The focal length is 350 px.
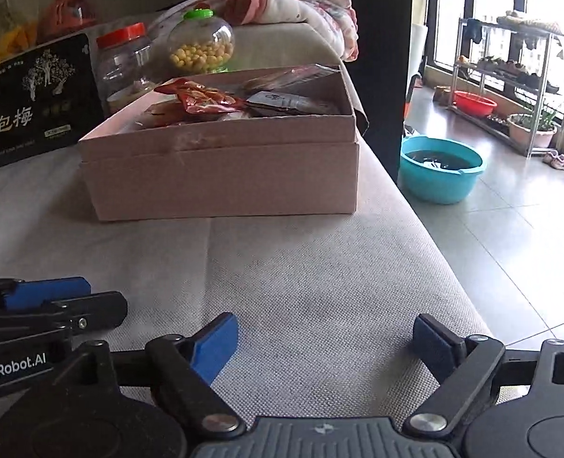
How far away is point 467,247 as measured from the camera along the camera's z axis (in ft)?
3.530

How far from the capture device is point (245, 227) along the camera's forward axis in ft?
0.756

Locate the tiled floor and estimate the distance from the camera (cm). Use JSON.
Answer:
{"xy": [533, 257], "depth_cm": 100.0}

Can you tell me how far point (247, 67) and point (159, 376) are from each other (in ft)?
1.441

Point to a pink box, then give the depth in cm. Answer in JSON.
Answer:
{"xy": [226, 172], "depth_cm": 22.1}

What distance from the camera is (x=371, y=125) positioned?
1.109 metres

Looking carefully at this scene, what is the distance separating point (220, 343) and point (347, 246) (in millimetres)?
112

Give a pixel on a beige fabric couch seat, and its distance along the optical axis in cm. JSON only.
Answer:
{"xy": [301, 285], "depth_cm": 18.3}

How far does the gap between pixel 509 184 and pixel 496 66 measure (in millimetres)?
1015

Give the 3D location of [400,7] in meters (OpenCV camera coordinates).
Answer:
(0.342, -0.687, 0.885)

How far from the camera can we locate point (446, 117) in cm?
231.7

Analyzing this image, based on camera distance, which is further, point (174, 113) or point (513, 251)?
point (513, 251)

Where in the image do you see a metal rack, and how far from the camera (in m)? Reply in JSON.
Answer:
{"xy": [516, 73], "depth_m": 1.654}

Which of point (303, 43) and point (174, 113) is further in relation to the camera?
point (303, 43)

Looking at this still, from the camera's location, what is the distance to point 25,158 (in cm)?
43.6

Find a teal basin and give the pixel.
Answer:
[442, 170]

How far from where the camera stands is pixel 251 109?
0.946 ft

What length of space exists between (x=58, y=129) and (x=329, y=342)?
1.604 ft

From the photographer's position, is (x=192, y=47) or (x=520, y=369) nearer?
(x=520, y=369)

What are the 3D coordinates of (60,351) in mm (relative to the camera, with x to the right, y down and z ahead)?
(-83, 44, 105)

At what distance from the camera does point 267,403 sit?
129 millimetres

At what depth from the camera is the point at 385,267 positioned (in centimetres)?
18.9
